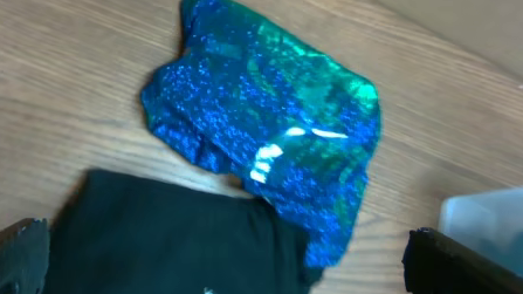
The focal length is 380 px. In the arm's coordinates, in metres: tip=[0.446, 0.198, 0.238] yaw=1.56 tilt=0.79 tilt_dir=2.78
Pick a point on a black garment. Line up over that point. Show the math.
Black garment: at (164, 246)
Spot straight below the gripper: (135, 221)
Error right in the image: about 0.023 m
Error up in the image: about -0.018 m
Image right, in the arm's axes = (cos(yaw), sin(yaw)) = (cos(1.56), sin(1.56)) = (0.011, 1.000)
Image up, in the arm's axes = (-sin(yaw), cos(yaw)) = (-1.000, 0.011)
Move = error right * image right + error up * image up = 0.023 * (0.011, 1.000) + (-0.018) * (-1.000, 0.011) = (0.018, 0.023) m
Goal = tip + move = (0.446, 0.198) + (0.018, 0.023) = (0.464, 0.221) m
Length of the move = sqrt(0.018^2 + 0.023^2) = 0.029 m
Already lined up (within 0.02 m)? 0.029 >= 0.02, so no
